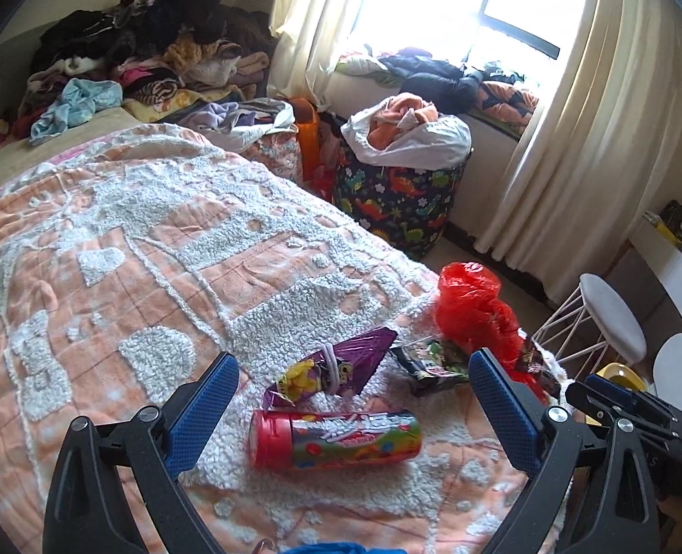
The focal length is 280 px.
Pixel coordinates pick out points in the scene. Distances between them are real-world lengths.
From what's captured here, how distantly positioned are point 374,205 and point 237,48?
43.78 inches

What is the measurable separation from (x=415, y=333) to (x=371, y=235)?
0.14 m

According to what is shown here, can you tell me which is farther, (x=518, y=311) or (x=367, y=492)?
(x=518, y=311)

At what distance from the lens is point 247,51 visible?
110.5 centimetres

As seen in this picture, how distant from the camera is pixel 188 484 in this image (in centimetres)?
10.1

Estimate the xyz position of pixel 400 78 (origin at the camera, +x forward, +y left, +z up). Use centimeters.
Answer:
(114.8, -29.0, 99.3)

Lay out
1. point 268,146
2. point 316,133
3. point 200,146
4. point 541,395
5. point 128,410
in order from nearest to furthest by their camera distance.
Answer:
point 128,410
point 541,395
point 200,146
point 268,146
point 316,133

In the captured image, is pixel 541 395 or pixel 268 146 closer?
pixel 541 395

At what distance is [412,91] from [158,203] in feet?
4.22

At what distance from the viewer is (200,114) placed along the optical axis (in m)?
0.94

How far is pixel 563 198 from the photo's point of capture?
895 mm

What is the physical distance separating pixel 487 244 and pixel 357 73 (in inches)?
43.95

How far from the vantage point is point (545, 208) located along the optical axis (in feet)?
3.09

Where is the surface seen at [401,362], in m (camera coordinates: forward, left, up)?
(0.187, -0.041, -0.059)

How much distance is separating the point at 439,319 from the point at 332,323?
0.301 ft

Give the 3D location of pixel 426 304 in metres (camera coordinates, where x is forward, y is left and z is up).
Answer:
(0.244, -0.076, -0.025)

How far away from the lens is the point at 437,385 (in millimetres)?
173

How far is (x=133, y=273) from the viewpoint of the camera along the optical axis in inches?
7.39

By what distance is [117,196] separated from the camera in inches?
10.29

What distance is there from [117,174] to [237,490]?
0.42 meters

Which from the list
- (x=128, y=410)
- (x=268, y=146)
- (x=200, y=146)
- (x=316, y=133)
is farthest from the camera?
(x=316, y=133)

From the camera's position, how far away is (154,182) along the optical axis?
0.969 ft

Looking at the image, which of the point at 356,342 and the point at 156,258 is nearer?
the point at 356,342
